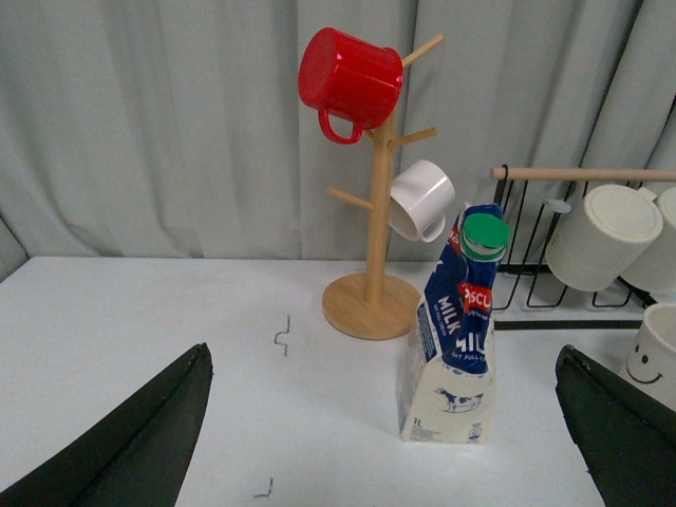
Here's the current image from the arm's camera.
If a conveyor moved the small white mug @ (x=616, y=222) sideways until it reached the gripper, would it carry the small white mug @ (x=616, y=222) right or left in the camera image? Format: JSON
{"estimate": "left"}

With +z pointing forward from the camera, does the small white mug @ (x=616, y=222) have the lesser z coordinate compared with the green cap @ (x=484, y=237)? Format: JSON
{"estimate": "no"}

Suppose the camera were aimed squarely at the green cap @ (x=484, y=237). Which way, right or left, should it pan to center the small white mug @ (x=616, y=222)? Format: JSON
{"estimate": "right"}

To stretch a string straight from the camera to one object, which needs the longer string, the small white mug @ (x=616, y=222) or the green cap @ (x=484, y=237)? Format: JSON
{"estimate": "the small white mug"}

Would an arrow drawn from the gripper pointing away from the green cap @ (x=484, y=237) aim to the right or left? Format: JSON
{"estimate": "left"}

